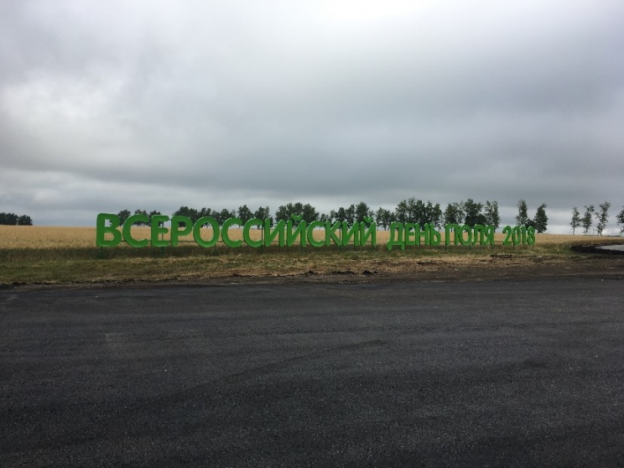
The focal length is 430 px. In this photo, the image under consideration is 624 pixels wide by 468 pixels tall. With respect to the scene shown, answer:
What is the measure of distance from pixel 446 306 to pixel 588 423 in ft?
19.2

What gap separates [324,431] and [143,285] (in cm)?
1202

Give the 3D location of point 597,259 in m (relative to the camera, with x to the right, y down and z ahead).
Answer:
(17.86, 1.61, 27.09)

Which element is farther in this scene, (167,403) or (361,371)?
(361,371)

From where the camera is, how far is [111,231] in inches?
1035

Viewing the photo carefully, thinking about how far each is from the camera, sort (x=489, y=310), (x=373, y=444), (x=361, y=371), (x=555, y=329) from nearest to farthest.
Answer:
1. (x=373, y=444)
2. (x=361, y=371)
3. (x=555, y=329)
4. (x=489, y=310)

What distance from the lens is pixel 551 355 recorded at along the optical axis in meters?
6.17

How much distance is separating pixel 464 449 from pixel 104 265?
875 inches

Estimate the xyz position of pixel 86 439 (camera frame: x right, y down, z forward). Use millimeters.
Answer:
(-1937, 1766, 3732)

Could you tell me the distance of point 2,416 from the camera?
414 cm

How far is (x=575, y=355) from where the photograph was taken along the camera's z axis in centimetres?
616

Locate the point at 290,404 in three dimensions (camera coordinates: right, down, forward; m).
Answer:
(-0.22, 1.75, 4.44)

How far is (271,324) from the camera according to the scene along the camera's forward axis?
26.5 ft

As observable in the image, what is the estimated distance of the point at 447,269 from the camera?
2098cm

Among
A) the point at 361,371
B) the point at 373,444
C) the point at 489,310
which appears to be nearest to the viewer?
the point at 373,444

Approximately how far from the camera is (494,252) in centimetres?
3683

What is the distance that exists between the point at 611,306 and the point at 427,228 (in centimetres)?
2980

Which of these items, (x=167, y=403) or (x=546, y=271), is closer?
(x=167, y=403)

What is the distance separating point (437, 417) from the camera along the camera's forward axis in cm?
417

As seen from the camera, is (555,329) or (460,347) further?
(555,329)

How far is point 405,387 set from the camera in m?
4.90

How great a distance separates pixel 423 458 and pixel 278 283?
39.3 ft

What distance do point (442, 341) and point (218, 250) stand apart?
26123 millimetres
